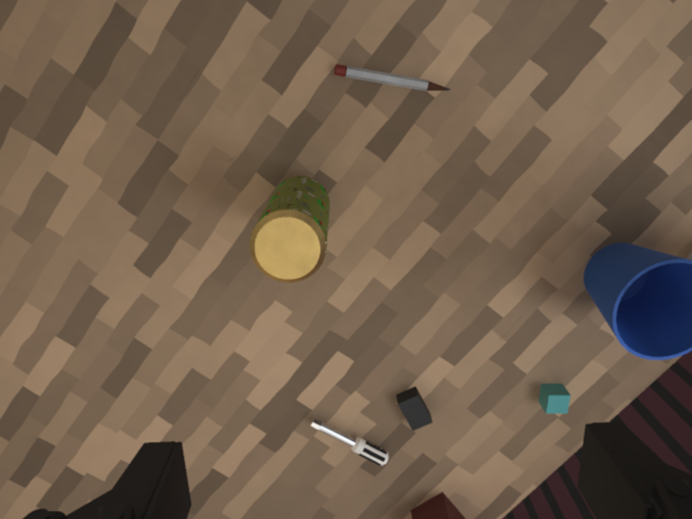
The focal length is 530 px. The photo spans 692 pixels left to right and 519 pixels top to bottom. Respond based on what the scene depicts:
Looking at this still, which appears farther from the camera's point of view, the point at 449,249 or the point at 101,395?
the point at 101,395

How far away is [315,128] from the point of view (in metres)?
0.468

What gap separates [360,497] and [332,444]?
0.079 metres

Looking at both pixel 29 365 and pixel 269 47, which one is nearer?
pixel 269 47

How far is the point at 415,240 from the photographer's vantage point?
1.650 ft

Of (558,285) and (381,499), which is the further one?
(381,499)

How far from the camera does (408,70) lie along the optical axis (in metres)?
0.453

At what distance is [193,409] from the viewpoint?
0.562 m

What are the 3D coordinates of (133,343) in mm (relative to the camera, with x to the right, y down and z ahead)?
(-214, 84, 536)

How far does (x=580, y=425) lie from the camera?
22.60 inches

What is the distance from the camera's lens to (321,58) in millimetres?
449

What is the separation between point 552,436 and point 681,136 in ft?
1.080

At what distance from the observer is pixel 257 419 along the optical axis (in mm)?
567

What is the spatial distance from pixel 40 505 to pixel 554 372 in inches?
23.10

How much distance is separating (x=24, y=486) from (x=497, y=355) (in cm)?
54.0

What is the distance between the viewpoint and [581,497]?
0.910 metres

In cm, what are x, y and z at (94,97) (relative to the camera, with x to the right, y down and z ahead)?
(-21.7, -13.9, 45.8)
